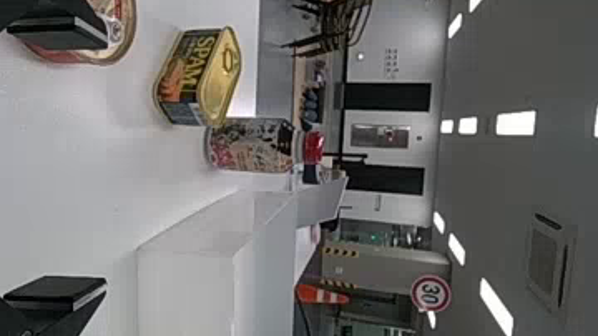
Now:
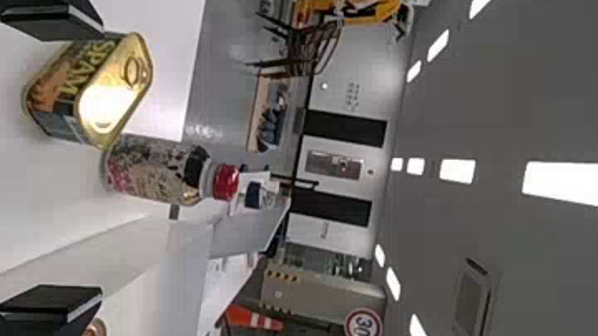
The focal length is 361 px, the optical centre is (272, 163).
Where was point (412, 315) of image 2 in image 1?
[481, 278]
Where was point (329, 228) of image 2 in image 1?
[383, 200]
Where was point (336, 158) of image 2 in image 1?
[381, 129]
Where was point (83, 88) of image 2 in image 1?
[201, 78]
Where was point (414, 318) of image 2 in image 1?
[483, 282]
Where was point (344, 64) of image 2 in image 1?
[379, 30]
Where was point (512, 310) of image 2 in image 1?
[594, 263]
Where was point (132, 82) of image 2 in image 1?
[228, 69]
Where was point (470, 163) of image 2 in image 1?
[530, 114]
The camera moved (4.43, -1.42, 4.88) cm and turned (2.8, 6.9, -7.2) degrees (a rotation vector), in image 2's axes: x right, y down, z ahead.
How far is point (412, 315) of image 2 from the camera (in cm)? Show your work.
Match in image 1: (481, 278)
Lens distortion: small
Without the rotation = (481, 278) rotated by (-2.8, -6.9, 7.2) degrees = (414, 312)
Parallax in y = 312 - 315 = -3 px, too small to triangulate
Depth ≈ 513.4 cm
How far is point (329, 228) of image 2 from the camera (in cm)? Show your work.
Match in image 1: (383, 200)
Lens distortion: small
Without the rotation = (383, 200) rotated by (-2.8, -6.9, 7.2) degrees = (331, 227)
Parallax in x = 331 - 329 = 2 px, too small to triangulate
Depth ≈ 832.3 cm
